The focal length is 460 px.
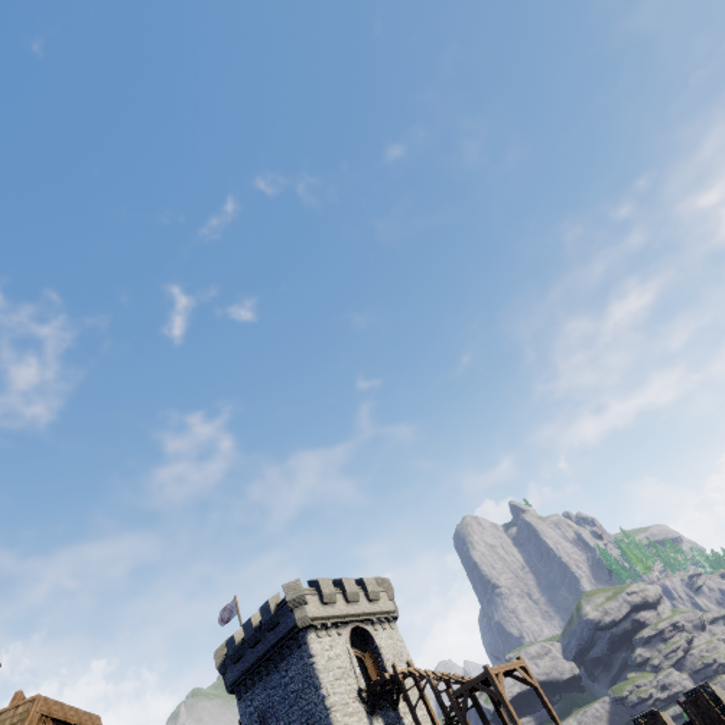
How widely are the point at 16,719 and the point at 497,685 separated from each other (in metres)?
23.2

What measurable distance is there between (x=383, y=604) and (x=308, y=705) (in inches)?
404

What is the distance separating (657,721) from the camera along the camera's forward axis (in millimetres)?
20640

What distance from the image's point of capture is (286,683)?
3077cm

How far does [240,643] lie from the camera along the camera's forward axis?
113 ft

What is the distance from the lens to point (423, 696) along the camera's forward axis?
3031cm

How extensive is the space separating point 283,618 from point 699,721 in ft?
78.1

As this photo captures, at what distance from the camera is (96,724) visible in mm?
11151

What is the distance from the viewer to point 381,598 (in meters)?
37.9

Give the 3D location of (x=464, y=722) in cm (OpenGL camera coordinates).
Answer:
(536, -2015, -2467)

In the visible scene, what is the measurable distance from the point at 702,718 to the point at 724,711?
11.6ft

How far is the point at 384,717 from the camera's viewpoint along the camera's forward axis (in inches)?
1179

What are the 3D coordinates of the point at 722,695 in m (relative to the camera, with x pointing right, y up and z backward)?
(17.15, -16.47, -22.80)

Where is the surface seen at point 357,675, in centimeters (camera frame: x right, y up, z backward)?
(-60, -2220, -3084)

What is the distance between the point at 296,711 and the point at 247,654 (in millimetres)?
6077

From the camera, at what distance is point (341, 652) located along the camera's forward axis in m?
31.6

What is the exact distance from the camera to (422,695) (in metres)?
30.4
